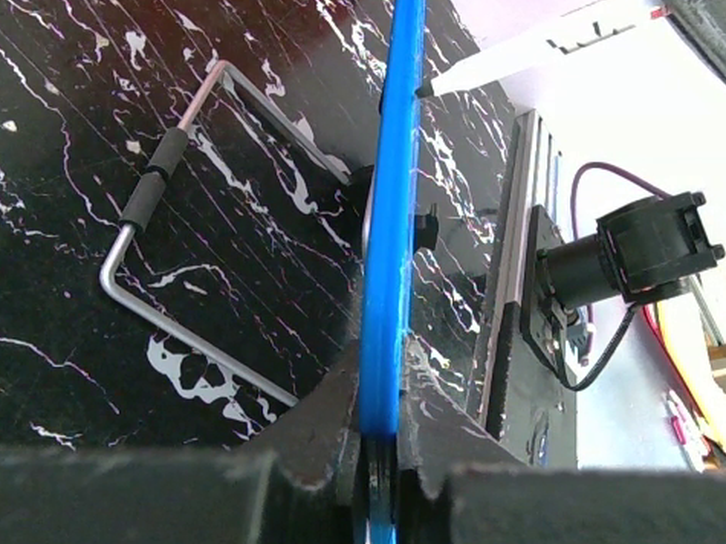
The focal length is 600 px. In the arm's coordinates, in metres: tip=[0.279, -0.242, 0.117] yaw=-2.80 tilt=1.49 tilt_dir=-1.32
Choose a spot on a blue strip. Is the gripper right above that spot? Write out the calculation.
Blue strip: at (395, 174)
Going straight down, the gripper lands at: (136, 442)
Error right in the picture: about -0.046 m (measured in the arm's xy plane; from this camera angle, the point appears right of the landing spot)
Error up in the picture: about 0.002 m
Picture right, in the arm's axes = (cos(yaw), sin(yaw)) = (cos(-2.80), sin(-2.80)) = (-0.942, -0.335)
Picture up, in the arm's axes = (-sin(yaw), cos(yaw)) = (0.335, -0.942)
Move = error right * picture right + error up * picture up = -0.046 * (-0.942, -0.335) + 0.002 * (0.335, -0.942) = (0.044, 0.014) m
New position = tip + move = (0.279, -0.242) + (0.044, 0.014) = (0.323, -0.228) m
Length of the move = sqrt(0.044^2 + 0.014^2) = 0.046 m
Lined up (within 0.02 m)? 0.046 >= 0.02, so no
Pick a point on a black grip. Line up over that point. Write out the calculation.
Black grip: at (150, 188)
Going straight down, the gripper lands at: (136, 442)
Error right in the picture: about -0.023 m (measured in the arm's xy plane; from this camera angle, the point appears right of the landing spot)
Error up in the picture: about 0.099 m
Picture right, in the arm's axes = (cos(yaw), sin(yaw)) = (cos(-2.80), sin(-2.80)) = (-0.942, -0.335)
Picture up, in the arm's axes = (-sin(yaw), cos(yaw)) = (0.335, -0.942)
Move = error right * picture right + error up * picture up = -0.023 * (-0.942, -0.335) + 0.099 * (0.335, -0.942) = (0.055, -0.086) m
New position = tip + move = (0.279, -0.242) + (0.055, -0.086) = (0.334, -0.328) m
Length of the move = sqrt(0.055^2 + (-0.086)^2) = 0.102 m
Lined up already (within 0.02 m)? 0.102 >= 0.02, so no
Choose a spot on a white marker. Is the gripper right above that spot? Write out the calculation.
White marker: at (633, 6)
Going straight down, the gripper lands at: (136, 442)
Error right in the picture: about 0.010 m
Error up in the picture: about 0.082 m
Picture right, in the arm's axes = (cos(yaw), sin(yaw)) = (cos(-2.80), sin(-2.80)) = (-0.942, -0.335)
Picture up, in the arm's axes = (-sin(yaw), cos(yaw)) = (0.335, -0.942)
Move = error right * picture right + error up * picture up = 0.010 * (-0.942, -0.335) + 0.082 * (0.335, -0.942) = (0.018, -0.081) m
New position = tip + move = (0.279, -0.242) + (0.018, -0.081) = (0.297, -0.323) m
Length of the move = sqrt(0.018^2 + (-0.081)^2) = 0.083 m
Lined up (within 0.02 m)? 0.083 >= 0.02, so no
